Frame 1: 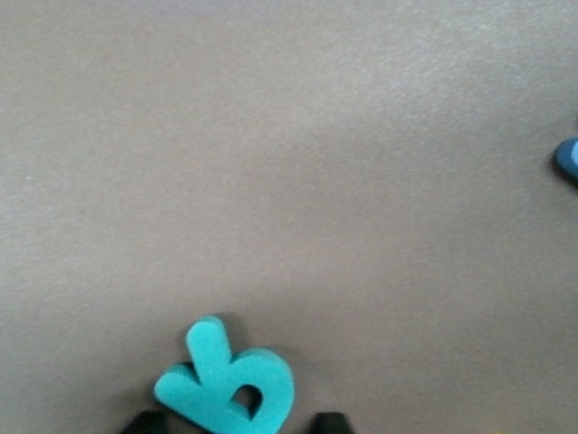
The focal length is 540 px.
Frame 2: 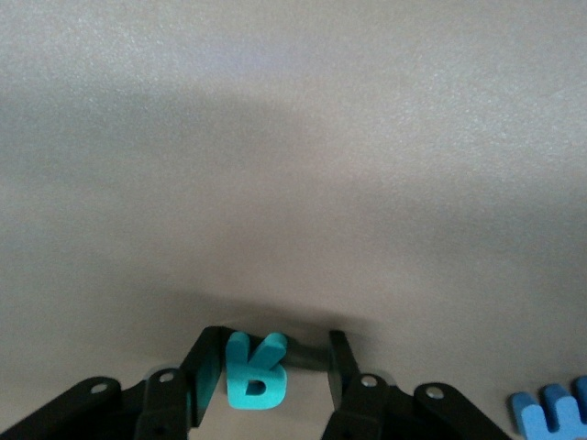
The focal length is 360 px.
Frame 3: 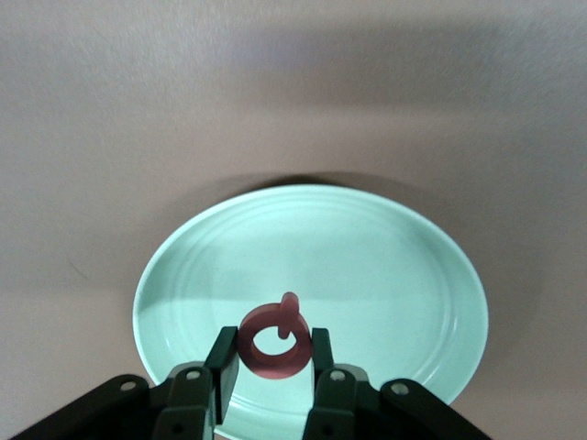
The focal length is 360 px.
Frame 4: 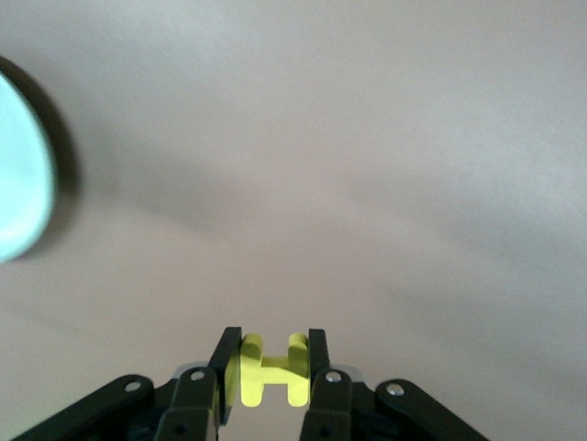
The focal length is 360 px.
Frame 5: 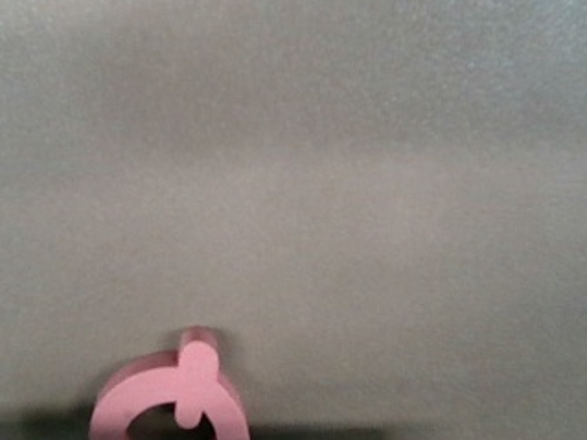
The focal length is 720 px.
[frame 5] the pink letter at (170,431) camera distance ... 15 cm
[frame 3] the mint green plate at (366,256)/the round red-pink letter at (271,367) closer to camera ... the round red-pink letter
